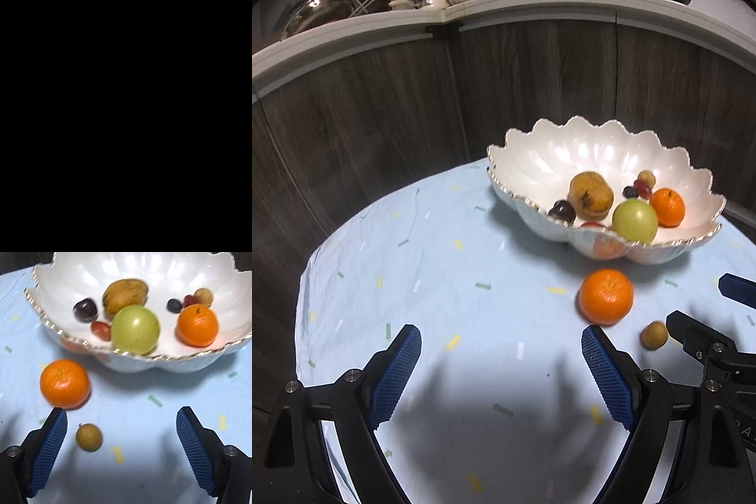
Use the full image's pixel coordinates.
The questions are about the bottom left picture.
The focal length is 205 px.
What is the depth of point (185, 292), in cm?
28.9
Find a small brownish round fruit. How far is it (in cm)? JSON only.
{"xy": [88, 437], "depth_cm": 14.6}
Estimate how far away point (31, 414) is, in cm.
17.7
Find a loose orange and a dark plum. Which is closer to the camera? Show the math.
Loose orange: pixel (65, 383), depth ≈ 16.5 cm
Dark plum: pixel (85, 310), depth ≈ 23.5 cm
Depths: 16.5 < 23.5
Closer to the camera: loose orange
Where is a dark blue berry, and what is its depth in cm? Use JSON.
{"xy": [174, 306], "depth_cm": 25.0}
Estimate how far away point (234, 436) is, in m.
0.154
